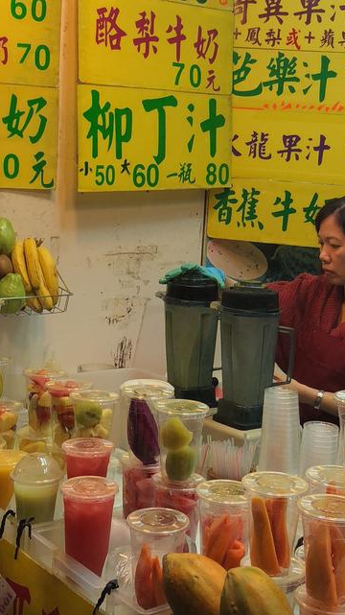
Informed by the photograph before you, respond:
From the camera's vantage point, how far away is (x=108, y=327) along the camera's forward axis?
11.7 ft

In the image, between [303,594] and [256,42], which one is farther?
[256,42]

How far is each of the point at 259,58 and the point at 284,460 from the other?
2129 mm

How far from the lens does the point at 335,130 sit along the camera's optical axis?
3.57 meters

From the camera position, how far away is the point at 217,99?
3.60 metres

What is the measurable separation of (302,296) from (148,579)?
1911 mm

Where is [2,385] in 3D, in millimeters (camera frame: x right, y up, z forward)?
(-513, -232, 2630)

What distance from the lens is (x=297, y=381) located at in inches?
126

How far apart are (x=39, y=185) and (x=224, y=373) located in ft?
4.09

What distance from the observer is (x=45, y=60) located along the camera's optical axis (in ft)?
10.4

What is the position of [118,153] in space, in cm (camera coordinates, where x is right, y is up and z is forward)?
(-22, 61, 338)

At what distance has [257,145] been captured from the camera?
367cm

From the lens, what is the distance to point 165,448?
1.74 m

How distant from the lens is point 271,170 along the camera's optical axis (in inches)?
144

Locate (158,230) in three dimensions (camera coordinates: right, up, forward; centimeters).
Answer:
(-6, 33, 366)

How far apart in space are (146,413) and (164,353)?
6.49 ft

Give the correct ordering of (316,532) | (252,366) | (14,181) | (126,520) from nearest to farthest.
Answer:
(316,532), (126,520), (252,366), (14,181)

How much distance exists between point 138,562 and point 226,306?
984 mm

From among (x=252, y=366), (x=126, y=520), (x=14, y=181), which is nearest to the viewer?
(x=126, y=520)

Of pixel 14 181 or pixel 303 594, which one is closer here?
pixel 303 594

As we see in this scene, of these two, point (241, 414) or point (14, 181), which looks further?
point (14, 181)

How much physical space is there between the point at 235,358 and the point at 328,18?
1848mm

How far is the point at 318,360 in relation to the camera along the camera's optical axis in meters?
3.13
